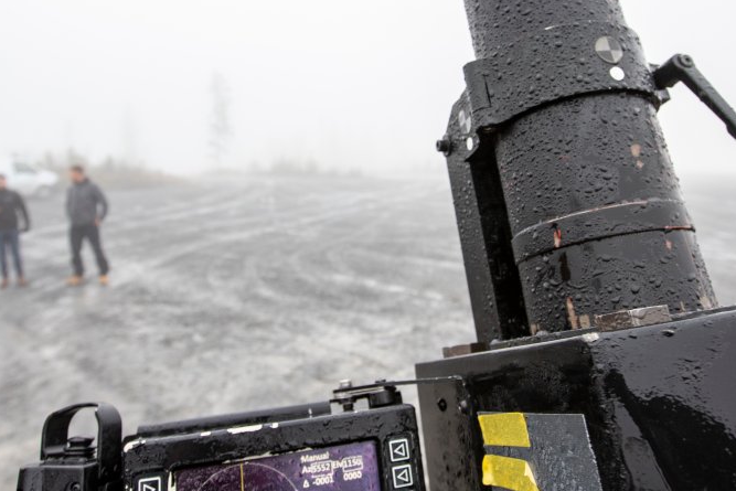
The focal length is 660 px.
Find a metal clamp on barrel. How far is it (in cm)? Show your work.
Position in the image: (551, 74)
Endpoints: (465, 97), (640, 49)
Apparent size = sqrt((640 - 465)**2 + (97 - 49)**2) = 181 px
True size ~ 18.5 cm
Depth = focal length * true size / apparent size = 660 * 18.5 / 181 = 67.5 cm
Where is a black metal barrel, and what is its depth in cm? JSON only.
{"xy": [563, 79], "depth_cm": 65.3}
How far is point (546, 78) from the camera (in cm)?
65.9
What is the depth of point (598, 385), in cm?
48.1
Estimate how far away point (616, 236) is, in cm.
60.5
